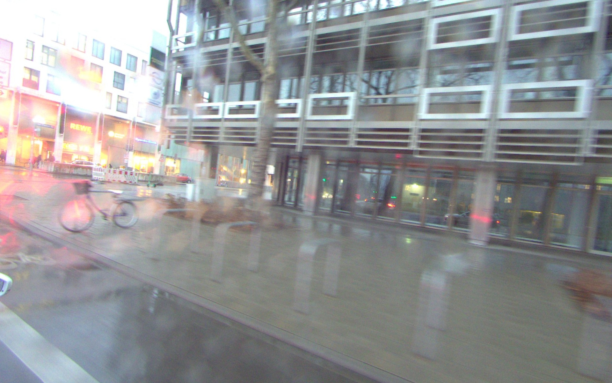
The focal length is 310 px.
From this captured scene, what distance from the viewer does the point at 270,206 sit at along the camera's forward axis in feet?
58.9

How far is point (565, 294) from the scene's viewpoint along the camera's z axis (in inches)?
249

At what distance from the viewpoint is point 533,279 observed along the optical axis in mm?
7242

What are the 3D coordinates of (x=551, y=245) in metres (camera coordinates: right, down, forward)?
(10.18, 1.81, 13.13)

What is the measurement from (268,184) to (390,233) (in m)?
5.50

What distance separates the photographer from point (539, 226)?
16.1 meters

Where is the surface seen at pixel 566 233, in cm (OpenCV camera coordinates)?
(1221, 153, 1482)

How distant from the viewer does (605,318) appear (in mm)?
5155

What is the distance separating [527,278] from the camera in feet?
24.0

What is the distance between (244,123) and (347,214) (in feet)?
24.1

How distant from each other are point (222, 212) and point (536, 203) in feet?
55.1

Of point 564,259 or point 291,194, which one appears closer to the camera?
point 564,259

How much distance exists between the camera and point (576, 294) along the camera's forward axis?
6.43 metres

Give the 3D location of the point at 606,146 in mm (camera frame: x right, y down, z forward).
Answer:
(8629, -1475, 9082)

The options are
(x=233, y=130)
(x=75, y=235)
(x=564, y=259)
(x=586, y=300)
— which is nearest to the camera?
(x=586, y=300)

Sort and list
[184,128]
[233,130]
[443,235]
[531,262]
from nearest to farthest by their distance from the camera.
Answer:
[531,262], [443,235], [233,130], [184,128]

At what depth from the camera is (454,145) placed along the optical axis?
1210cm

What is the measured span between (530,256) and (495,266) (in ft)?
11.3

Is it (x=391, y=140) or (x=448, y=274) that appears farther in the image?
(x=391, y=140)

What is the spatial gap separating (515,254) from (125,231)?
12120 mm

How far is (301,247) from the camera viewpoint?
7.99m

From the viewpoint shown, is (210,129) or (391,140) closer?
(391,140)

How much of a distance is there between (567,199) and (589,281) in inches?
437
